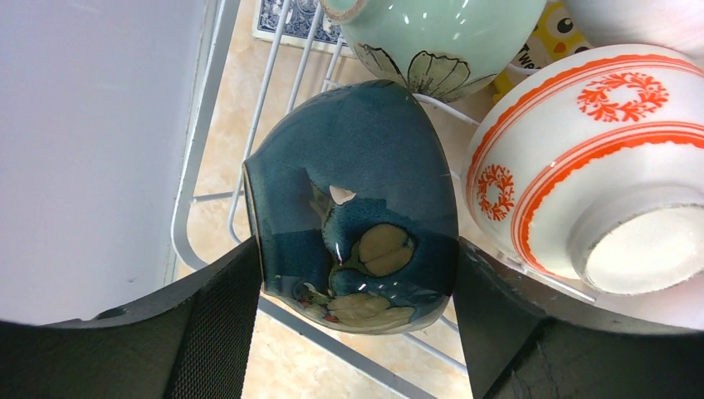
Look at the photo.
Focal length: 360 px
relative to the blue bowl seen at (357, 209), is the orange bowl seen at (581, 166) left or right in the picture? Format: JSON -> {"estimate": "right"}
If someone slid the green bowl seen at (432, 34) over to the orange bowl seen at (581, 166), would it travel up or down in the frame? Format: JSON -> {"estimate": "down"}
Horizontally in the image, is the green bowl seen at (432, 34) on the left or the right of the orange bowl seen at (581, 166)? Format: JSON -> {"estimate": "left"}
